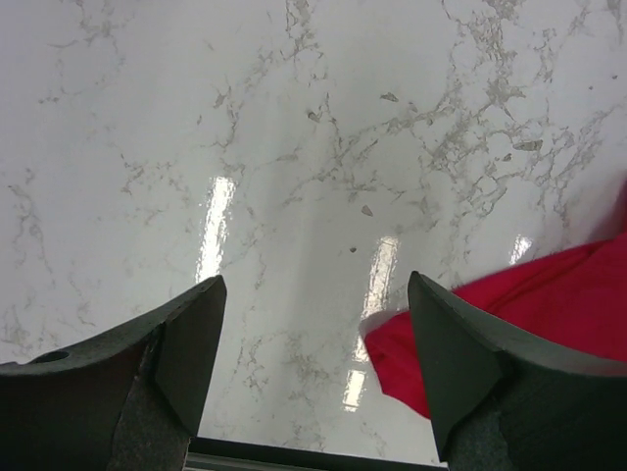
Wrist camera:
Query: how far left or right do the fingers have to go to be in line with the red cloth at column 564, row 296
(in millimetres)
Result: It's 195mm to the right.
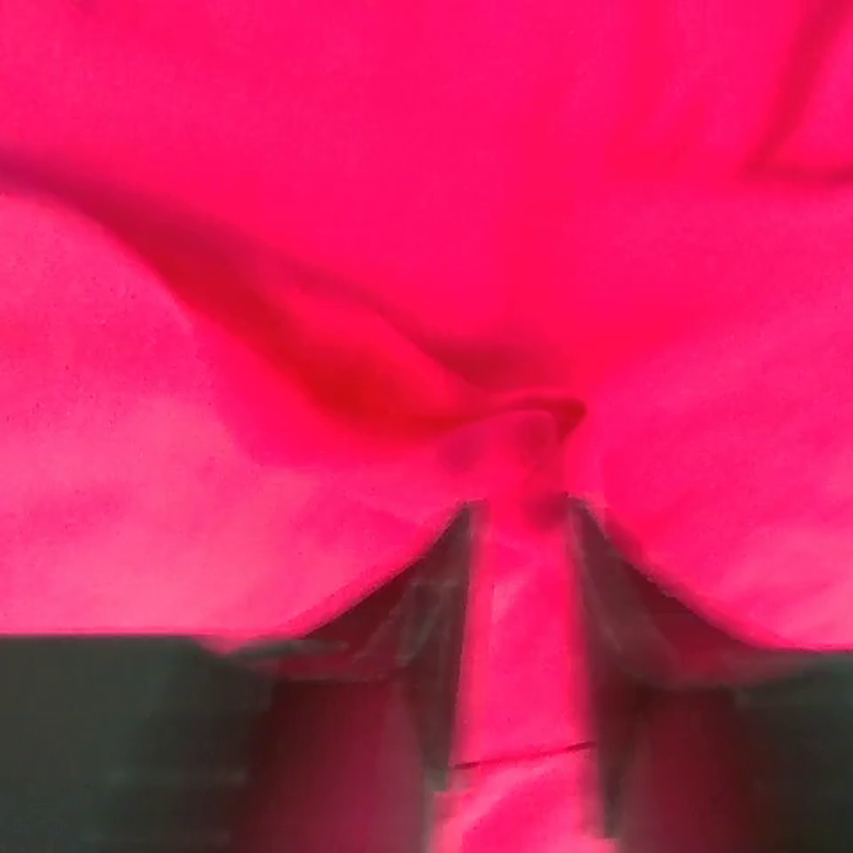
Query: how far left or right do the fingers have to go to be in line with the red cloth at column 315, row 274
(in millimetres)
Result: It's 44mm to the left.
